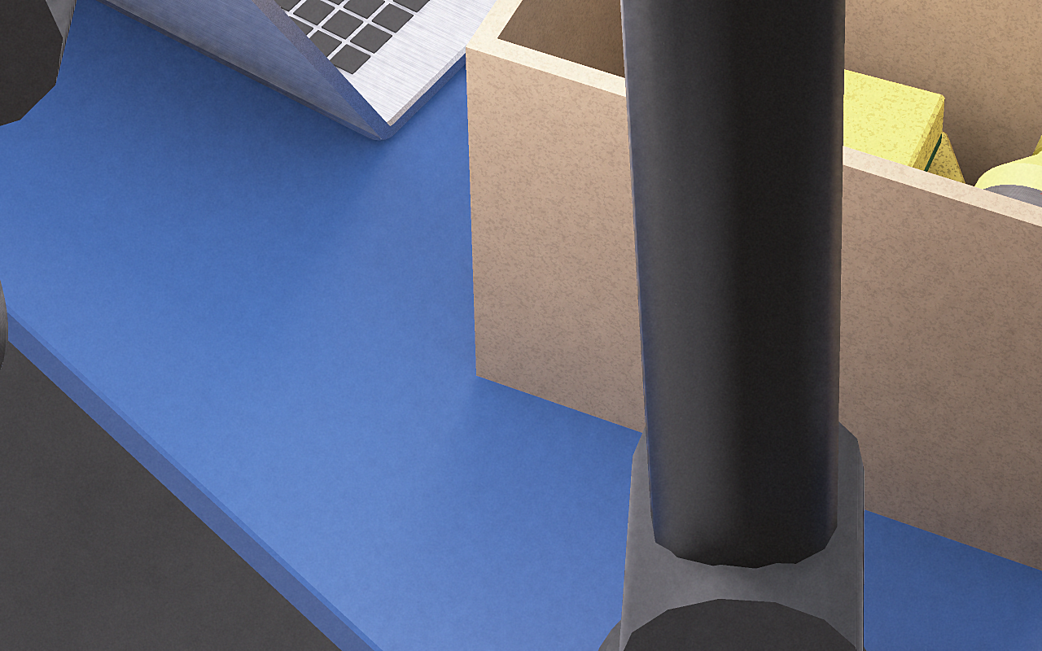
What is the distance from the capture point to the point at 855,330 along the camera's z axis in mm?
1334

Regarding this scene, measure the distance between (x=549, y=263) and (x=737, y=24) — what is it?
43.3 centimetres

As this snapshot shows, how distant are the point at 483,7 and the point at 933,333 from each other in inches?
16.19

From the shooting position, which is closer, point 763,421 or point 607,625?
point 763,421

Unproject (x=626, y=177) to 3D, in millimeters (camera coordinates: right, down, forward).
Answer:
(46, -64, 1326)

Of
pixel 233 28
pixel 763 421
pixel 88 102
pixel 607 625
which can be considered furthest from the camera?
pixel 88 102

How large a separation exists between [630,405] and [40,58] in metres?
0.53

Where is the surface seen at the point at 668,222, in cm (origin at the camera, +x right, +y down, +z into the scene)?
(5.1, -3.5, 105.0)

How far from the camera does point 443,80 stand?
160.2 cm

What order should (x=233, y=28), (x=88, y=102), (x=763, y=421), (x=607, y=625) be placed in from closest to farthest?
(x=763, y=421), (x=607, y=625), (x=233, y=28), (x=88, y=102)

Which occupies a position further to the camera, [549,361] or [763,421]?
[549,361]

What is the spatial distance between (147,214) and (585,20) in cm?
26.6

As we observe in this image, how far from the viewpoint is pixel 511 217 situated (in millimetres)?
1380

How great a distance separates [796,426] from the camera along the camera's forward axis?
1.13 metres

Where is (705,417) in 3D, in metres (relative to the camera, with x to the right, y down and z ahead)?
(0.068, 0.034, 1.118)

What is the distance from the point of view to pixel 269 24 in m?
1.44

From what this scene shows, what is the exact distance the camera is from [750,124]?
1000mm

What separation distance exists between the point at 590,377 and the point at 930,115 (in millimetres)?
200

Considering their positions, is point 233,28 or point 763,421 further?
point 233,28

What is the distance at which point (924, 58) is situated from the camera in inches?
57.78

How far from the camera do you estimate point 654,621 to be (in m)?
1.19

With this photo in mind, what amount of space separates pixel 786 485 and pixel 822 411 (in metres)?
0.04

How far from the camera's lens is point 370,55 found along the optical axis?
160.6 centimetres
